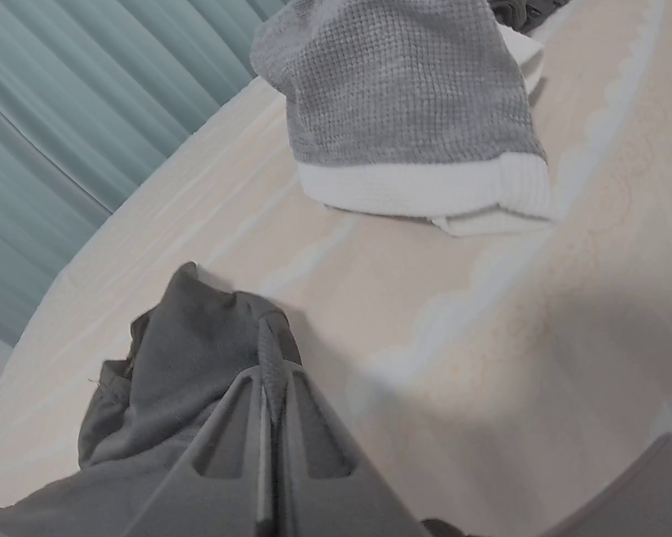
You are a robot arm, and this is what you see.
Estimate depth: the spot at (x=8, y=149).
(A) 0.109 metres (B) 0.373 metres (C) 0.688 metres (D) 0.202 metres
C
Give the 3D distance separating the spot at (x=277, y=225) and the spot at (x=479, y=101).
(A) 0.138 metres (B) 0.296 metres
A
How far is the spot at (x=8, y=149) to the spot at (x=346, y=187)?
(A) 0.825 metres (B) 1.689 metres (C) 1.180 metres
B
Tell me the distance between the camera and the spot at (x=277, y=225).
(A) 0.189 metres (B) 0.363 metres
A
